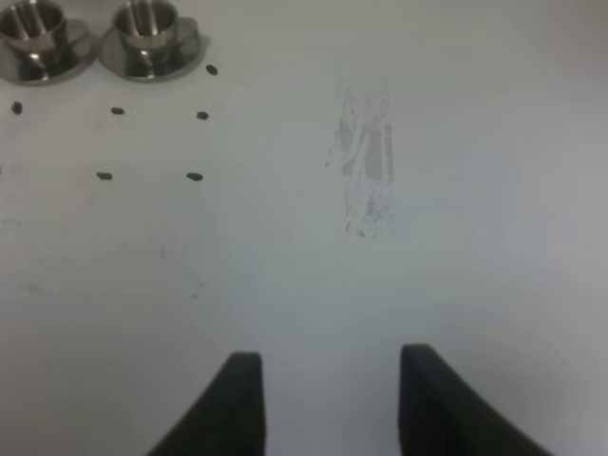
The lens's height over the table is 351 millimetres.
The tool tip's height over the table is 235 millimetres.
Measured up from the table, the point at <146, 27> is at 23 millimetres.
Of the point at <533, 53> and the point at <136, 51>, the point at <533, 53> is lower.
